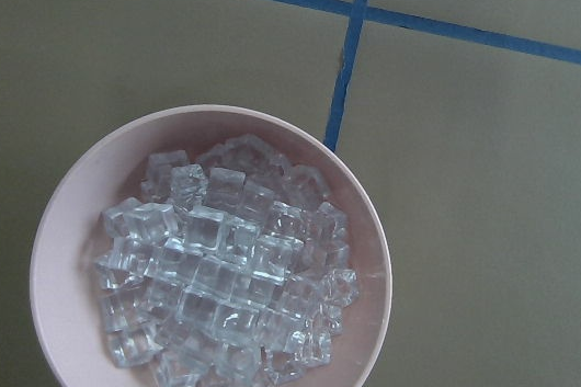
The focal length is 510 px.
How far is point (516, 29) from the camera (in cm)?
37.3
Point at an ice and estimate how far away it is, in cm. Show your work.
Location: (133, 346)
Edges: (111, 353), (153, 341)
Span in the image = sqrt((153 - 111)^2 + (353 - 341)^2) = 44 px
Physical span: about 2.7 cm
Depth = focal length * physical span / span in the image = 510 * 2.7 / 44 = 31.3 cm
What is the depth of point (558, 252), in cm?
37.7
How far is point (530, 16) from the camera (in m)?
0.373
